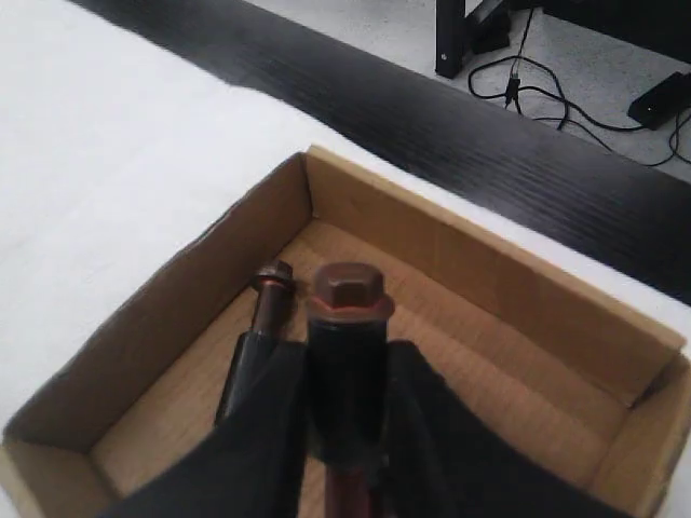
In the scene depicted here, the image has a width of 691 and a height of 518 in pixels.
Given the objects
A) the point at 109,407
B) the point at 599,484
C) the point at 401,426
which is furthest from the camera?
the point at 109,407

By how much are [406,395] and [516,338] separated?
0.114 m

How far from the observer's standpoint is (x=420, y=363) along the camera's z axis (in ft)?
0.341

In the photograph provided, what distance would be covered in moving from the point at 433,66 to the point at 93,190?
1.163 meters

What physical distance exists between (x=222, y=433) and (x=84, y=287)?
0.185m

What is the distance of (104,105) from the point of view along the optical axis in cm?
30.6

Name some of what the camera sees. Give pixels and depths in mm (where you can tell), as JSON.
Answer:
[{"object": "assembled bolt", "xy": [348, 308], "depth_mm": 109}, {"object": "corded power brick", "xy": [660, 99], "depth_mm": 1191}, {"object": "cardboard box", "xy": [464, 260]}]

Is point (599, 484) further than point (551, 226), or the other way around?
point (551, 226)

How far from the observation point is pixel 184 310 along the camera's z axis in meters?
0.197

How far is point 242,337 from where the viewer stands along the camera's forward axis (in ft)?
0.653

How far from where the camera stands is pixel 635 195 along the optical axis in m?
0.220

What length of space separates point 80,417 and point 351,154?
0.156 metres

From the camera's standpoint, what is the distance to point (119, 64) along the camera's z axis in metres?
0.326

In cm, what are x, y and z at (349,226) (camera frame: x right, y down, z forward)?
(0.1, -0.3, 22.5)

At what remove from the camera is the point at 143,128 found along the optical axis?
0.289 metres

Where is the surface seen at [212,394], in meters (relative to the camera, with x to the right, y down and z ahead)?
(-0.050, 0.060, 0.199)

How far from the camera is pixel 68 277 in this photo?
9.47 inches

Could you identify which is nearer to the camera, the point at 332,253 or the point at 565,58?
the point at 332,253
